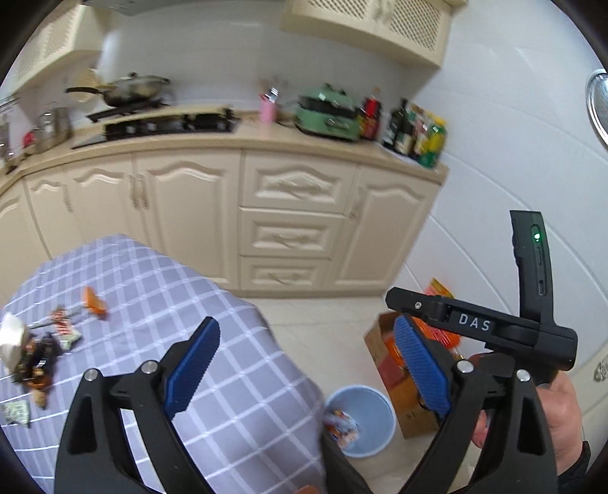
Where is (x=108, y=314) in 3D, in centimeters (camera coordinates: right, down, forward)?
(-25.4, 7.8, 21.4)

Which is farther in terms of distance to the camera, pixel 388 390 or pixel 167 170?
pixel 388 390

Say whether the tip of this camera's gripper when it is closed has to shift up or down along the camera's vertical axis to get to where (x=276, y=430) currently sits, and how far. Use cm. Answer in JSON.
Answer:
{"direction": "down", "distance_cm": 12.8}

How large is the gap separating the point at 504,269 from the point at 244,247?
984mm

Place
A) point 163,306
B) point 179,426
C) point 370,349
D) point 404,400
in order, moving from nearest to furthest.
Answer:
point 179,426, point 163,306, point 404,400, point 370,349

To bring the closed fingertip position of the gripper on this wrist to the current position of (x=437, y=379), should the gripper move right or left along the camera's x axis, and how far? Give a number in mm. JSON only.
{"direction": "right", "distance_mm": 47}

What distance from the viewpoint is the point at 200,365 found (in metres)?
0.084

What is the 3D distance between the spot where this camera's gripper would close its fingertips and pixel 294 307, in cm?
107.6

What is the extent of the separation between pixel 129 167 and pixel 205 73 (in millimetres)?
684

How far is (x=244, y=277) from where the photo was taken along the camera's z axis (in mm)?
1041

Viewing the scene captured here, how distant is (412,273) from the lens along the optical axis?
1.079 metres

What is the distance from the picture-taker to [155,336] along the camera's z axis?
0.216 meters

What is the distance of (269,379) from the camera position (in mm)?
211

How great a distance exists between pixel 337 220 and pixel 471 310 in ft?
2.704

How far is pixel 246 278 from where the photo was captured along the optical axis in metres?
1.051

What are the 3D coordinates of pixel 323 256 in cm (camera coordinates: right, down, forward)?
(7.8, 0.9, 103.0)

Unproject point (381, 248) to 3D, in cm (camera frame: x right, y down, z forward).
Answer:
(35.4, -2.6, 106.0)

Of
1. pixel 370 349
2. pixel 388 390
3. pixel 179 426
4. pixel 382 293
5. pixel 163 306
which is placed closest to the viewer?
pixel 179 426

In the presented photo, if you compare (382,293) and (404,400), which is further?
(382,293)

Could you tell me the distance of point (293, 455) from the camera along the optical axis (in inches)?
6.00

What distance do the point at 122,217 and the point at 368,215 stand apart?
101.5 cm

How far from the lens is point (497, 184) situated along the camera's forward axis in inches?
22.79

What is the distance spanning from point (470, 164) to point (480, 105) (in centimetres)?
26.0

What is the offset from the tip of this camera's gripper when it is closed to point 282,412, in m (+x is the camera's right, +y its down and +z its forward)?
(-0.022, 0.117, 0.056)

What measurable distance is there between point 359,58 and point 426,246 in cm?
106.1

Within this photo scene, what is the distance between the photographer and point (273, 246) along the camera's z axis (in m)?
0.953

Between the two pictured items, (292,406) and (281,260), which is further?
(281,260)
